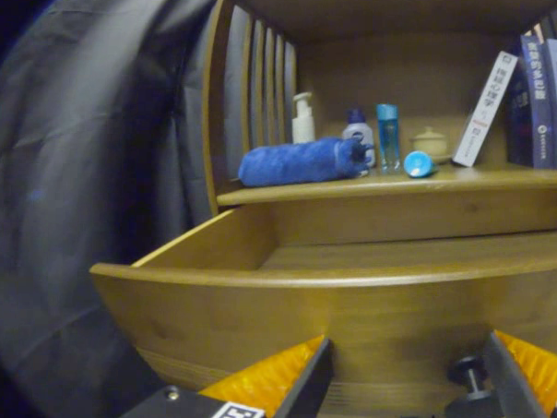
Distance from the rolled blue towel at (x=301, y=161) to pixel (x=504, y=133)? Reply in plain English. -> Close to 457 mm.
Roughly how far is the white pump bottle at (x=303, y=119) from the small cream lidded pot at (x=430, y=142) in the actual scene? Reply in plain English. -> The distance is about 248 mm.
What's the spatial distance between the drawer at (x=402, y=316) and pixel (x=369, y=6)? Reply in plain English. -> It's about 597 mm.
